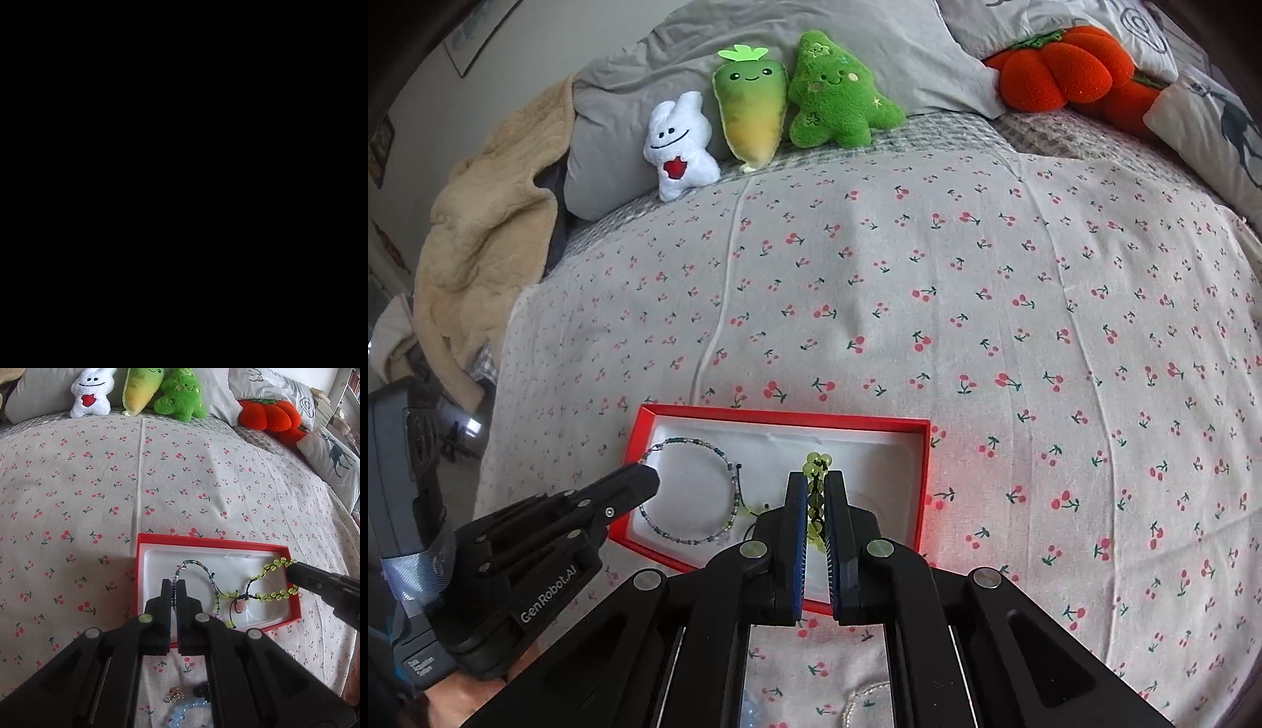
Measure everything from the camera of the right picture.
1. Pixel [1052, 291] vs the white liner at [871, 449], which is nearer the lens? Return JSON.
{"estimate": "white liner at [871, 449]"}
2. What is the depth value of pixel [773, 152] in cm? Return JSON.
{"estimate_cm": 42.5}
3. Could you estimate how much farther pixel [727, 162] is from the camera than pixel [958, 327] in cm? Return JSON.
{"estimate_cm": 21.6}
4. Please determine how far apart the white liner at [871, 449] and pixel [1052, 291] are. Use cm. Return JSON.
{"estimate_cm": 19.8}
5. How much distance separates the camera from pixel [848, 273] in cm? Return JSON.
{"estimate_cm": 26.0}
